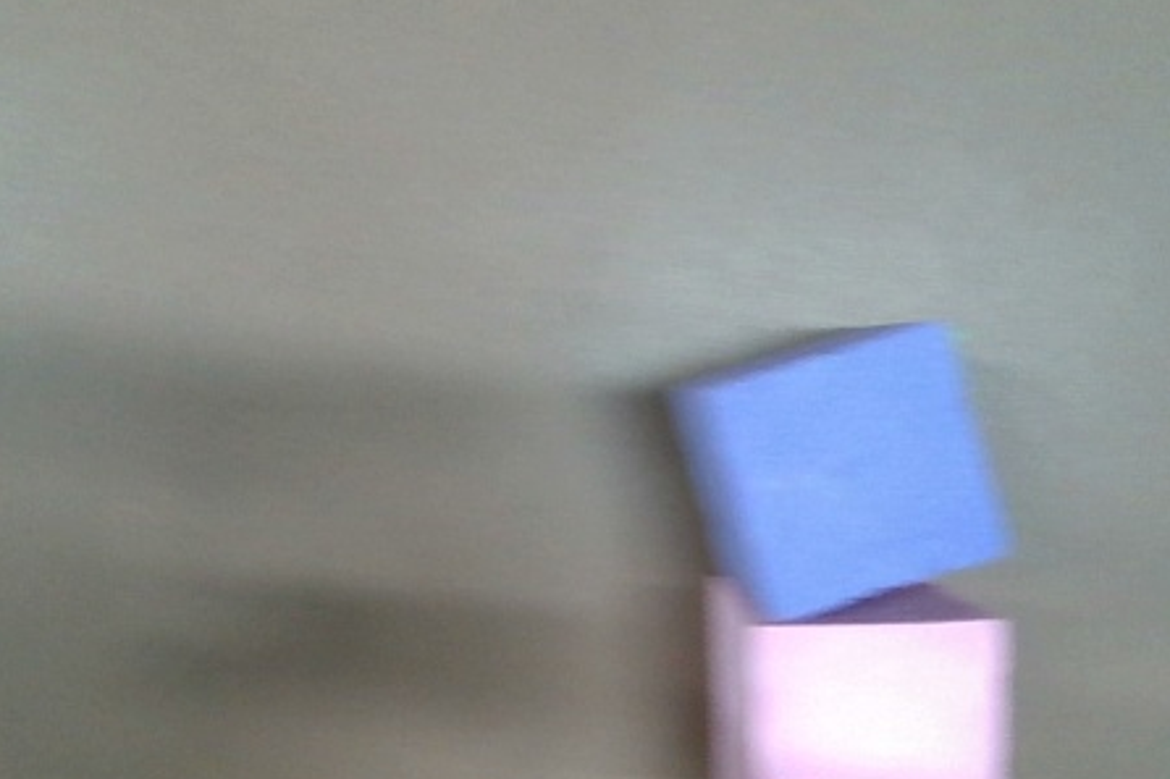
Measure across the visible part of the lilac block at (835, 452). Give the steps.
True size ~ 6.0 cm
Edges: (804, 350), (878, 591)
Size in the image = sqrt((878 - 804)**2 + (591 - 350)**2) = 252 px
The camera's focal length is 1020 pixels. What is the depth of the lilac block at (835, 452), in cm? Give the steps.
Distance from the camera = focal length * true size / size in the image = 1020 * 6.0 / 252 = 24.3 cm
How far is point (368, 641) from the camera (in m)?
0.295
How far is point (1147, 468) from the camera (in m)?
0.292
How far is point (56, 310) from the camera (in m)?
0.287
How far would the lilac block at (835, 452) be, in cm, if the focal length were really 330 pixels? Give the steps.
Distance from the camera = focal length * true size / size in the image = 330 * 6.0 / 252 = 7.9 cm
